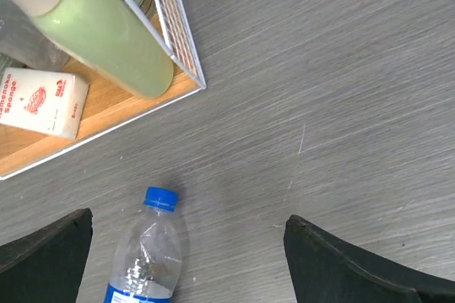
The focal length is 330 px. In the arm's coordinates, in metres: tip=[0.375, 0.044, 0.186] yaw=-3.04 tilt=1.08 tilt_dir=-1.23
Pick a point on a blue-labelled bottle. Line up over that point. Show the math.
Blue-labelled bottle: at (138, 302)
Going straight down, the gripper lands at: (262, 226)
Offset right in the image ~ -0.097 m
Offset up in the image ~ -0.066 m
Image right, in the arm's axes = (cos(yaw), sin(yaw)) = (cos(-3.04), sin(-3.04)) = (-0.995, -0.101)
Image up, in the arm's axes = (-sin(yaw), cos(yaw)) = (0.101, -0.995)
Move = offset right * image right + offset up * image up = -0.097 * (-0.995, -0.101) + (-0.066) * (0.101, -0.995) = (0.090, 0.075) m
Target = tip + move = (0.375, 0.044) + (0.090, 0.075) = (0.465, 0.119) m
Distance to move = sqrt(0.090**2 + 0.075**2) = 0.117 m
Lined up already (within 0.02 m)? 0.117 >= 0.02, so no
